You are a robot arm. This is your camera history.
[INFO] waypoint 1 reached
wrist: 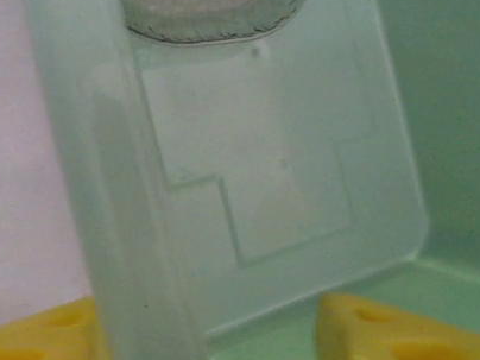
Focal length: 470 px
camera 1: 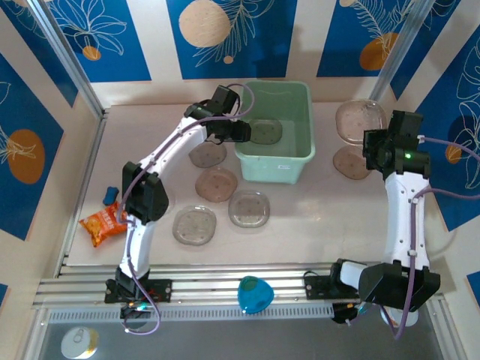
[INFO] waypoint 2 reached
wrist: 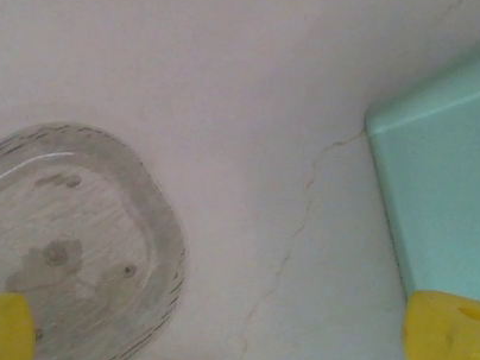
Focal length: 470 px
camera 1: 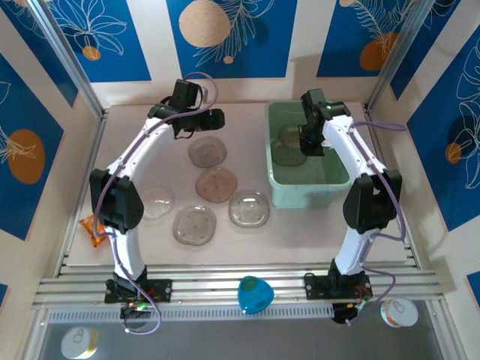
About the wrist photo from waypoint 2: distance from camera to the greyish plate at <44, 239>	275 mm
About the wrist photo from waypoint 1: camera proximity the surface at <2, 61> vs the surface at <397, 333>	The surface at <397, 333>
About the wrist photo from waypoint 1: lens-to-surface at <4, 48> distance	230 mm
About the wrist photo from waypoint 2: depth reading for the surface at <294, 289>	329 mm
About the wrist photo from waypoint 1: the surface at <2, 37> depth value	230 mm
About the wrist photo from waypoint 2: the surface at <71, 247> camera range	280 mm
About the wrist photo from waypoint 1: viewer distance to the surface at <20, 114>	234 mm
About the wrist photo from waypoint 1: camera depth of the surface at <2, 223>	231 mm
